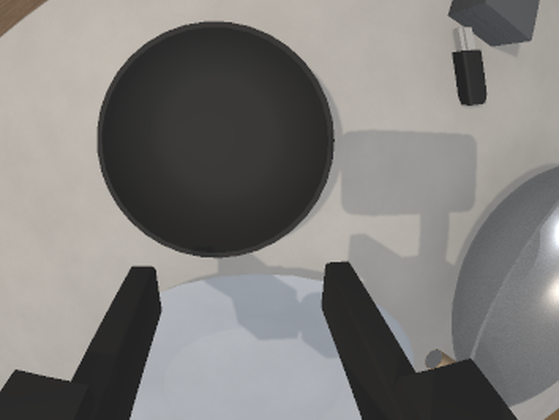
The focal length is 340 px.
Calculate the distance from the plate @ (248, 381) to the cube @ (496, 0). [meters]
0.309 meters.
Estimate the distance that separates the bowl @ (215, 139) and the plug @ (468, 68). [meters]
0.162 meters.
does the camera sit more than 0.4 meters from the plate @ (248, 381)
Nope.
